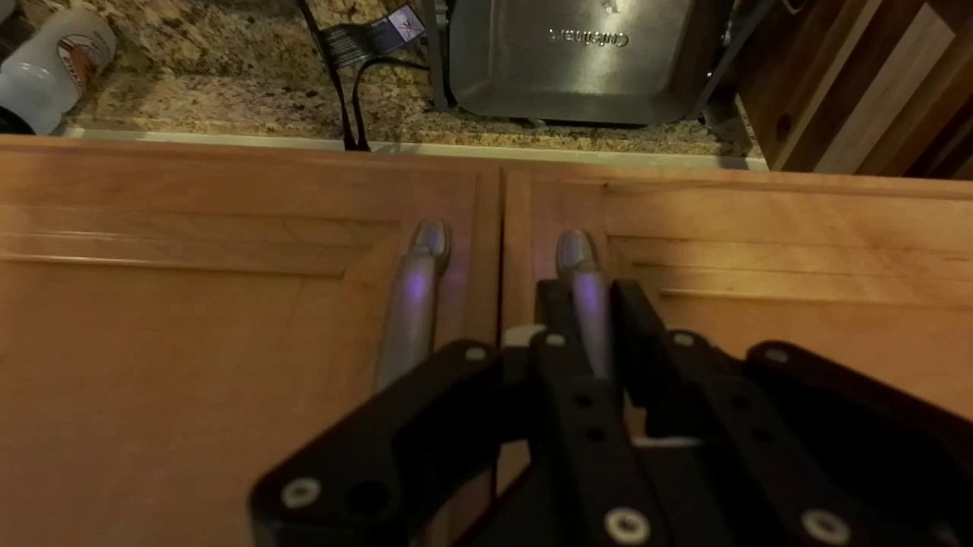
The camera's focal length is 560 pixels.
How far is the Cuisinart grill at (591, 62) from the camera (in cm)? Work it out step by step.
Real size ≈ 32.4 cm
Opposite edges: (429, 62), (730, 62)
Size in pixels = 730 − 429 = 301 px
Depth = focal length × real size ÷ size in pixels = 560 × 32.4 ÷ 301 = 60.3 cm
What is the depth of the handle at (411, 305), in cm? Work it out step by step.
Real size ≈ 1.4 cm
Opposite edges: (390, 301), (434, 310)
Size in pixels = √((434 − 390)² + (310 − 301)²) = 45 px
Depth = focal length × real size ÷ size in pixels = 560 × 1.4 ÷ 45 = 17.4 cm
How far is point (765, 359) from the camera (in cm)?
12.0
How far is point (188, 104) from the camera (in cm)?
74.8
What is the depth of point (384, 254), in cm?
20.9
